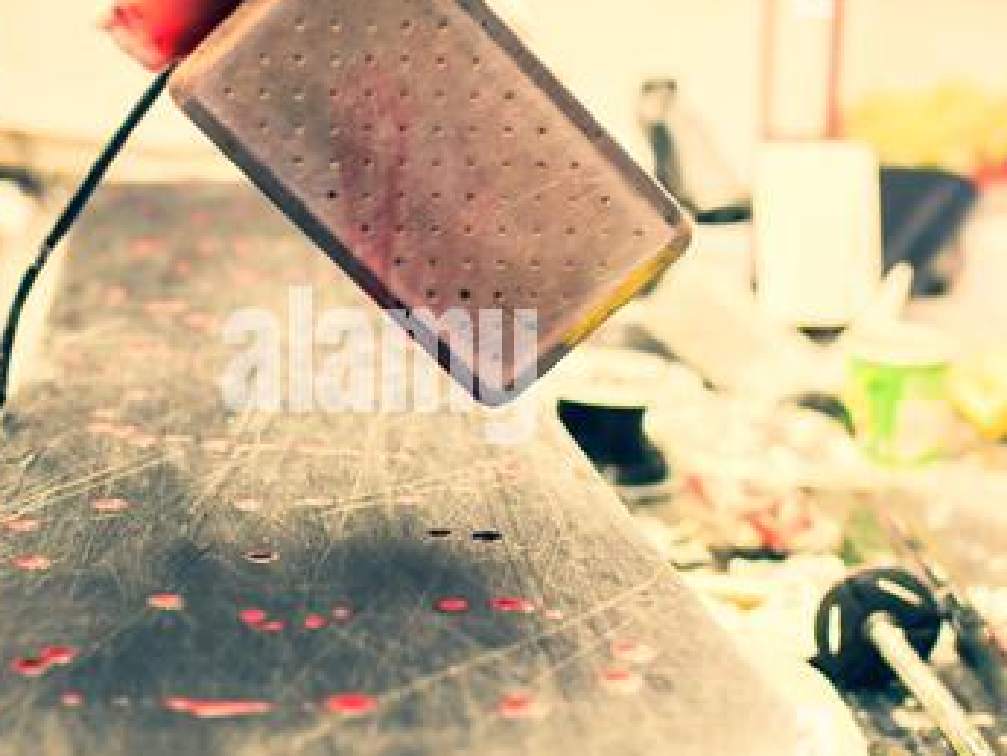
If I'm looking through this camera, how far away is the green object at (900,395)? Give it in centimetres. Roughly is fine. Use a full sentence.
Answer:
The green object at (900,395) lies at roughly 142 cm from the camera.
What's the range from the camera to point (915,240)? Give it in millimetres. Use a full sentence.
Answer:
The camera sees point (915,240) at a depth of 1878 mm.
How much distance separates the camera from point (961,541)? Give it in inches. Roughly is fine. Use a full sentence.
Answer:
Point (961,541) sits 51 in from the camera.
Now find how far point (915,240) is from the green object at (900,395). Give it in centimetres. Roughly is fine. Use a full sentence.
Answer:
Taking depth into account, the green object at (900,395) and point (915,240) are 49 cm apart.
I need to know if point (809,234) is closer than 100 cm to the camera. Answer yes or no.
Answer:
no
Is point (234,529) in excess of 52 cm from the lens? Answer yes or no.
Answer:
yes
